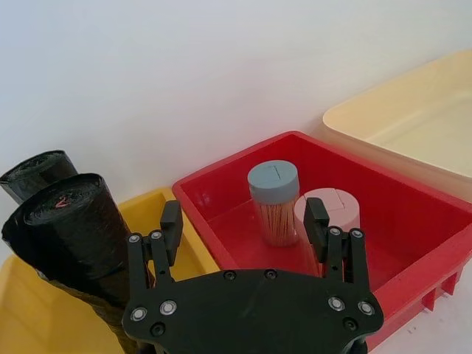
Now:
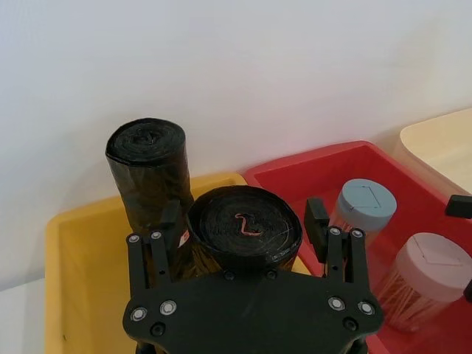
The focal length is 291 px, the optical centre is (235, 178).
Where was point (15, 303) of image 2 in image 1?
out of view
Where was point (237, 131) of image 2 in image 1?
[151, 150]
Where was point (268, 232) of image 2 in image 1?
[73, 197]
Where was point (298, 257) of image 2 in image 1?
[200, 239]
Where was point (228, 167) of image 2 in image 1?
[159, 183]
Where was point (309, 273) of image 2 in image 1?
[208, 249]
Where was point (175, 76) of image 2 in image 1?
[73, 117]
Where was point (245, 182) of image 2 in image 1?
[173, 192]
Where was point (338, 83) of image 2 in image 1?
[233, 87]
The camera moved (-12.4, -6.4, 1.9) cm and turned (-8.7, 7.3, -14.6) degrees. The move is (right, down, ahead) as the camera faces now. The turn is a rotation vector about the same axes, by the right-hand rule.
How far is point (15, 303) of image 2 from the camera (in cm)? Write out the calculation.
Match in image 1: out of view, so can't triangulate
Estimated depth ≈ 27.1 cm
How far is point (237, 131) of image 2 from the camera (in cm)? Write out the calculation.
Match in image 1: (151, 150)
Lens distortion: small
Without the rotation = (151, 150) rotated by (8.7, -7.3, 14.6) degrees = (122, 75)
Parallax in x = 122 - 237 = -115 px
Pixels from centre = 122 - 235 = -113 px
Depth = (focal length × move right - pixels from centre × move ahead) / parallax = (291 × (-12.4) - (-113) × 1.9) / (-115) = (-3608.4 - (-214.7)) / (-115) = -3393.7 / (-115) = 29.5 cm
